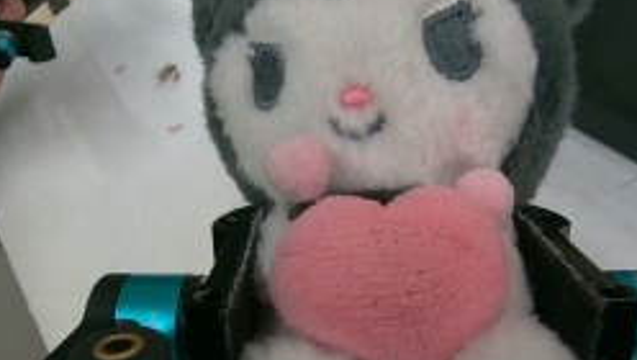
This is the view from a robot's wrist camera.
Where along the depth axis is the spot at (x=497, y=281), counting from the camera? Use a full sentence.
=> The camera depth at the spot at (x=497, y=281) is 0.074 m.
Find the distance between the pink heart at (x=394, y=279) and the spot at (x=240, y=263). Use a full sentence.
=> The distance from the pink heart at (x=394, y=279) to the spot at (x=240, y=263) is 0.026 m.
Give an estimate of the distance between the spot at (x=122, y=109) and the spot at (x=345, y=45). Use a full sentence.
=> The direct distance between the spot at (x=122, y=109) and the spot at (x=345, y=45) works out to 0.372 m.
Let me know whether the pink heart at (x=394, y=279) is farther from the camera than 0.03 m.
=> yes
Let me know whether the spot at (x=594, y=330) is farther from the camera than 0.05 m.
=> yes
